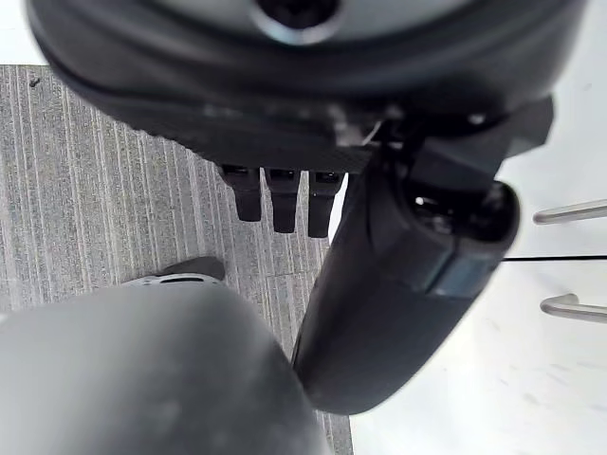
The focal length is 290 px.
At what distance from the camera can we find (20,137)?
486 millimetres

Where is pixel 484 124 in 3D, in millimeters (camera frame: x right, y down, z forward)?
(27, -18, 47)

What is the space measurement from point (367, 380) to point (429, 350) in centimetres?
1.7

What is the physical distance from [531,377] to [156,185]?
0.594 meters

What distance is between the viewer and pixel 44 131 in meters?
0.494

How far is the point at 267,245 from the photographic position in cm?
58.6

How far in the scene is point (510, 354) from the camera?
242 mm

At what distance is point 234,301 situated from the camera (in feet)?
0.357

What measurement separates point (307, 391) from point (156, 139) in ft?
1.917

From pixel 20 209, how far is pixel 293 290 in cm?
49.3

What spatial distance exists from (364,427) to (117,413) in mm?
698

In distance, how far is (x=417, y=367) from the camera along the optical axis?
6.7 centimetres

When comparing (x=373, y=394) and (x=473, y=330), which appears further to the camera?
(x=473, y=330)

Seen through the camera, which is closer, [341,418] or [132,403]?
[132,403]

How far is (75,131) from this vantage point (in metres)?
0.505

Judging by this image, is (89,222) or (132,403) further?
(89,222)

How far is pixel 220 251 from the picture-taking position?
1.835 ft

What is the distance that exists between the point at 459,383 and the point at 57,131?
0.720 m

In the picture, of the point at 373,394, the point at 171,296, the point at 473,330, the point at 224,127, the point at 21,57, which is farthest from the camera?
the point at 21,57

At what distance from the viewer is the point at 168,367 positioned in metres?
0.084

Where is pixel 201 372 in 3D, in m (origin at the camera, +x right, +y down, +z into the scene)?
(-0.033, 0.039, 0.083)

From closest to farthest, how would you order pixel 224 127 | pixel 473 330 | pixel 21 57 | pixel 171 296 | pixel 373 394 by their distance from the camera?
1. pixel 224 127
2. pixel 373 394
3. pixel 171 296
4. pixel 473 330
5. pixel 21 57

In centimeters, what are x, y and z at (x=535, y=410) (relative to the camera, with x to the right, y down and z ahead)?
(17.4, 13.8, 22.7)
